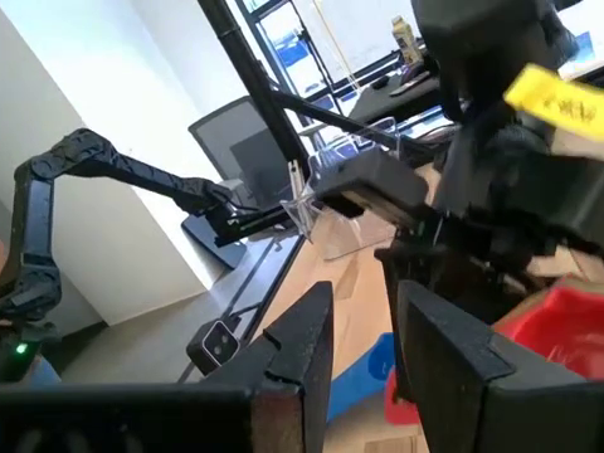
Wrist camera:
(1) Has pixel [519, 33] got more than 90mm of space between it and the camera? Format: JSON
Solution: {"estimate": true}
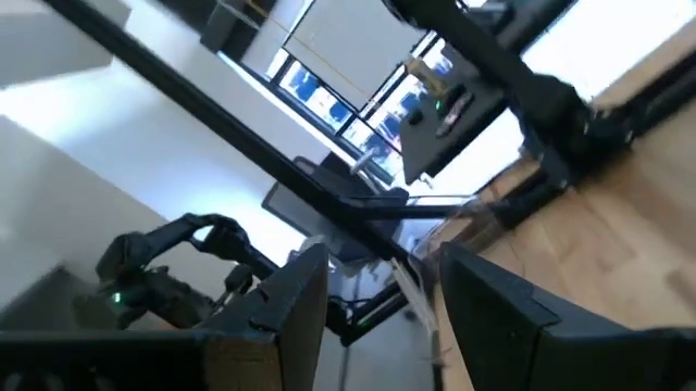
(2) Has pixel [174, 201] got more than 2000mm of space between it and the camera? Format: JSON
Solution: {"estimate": true}
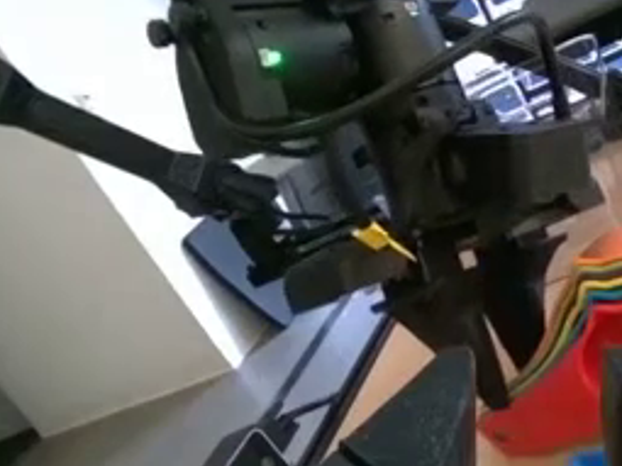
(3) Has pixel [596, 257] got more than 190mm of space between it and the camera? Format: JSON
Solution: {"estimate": true}
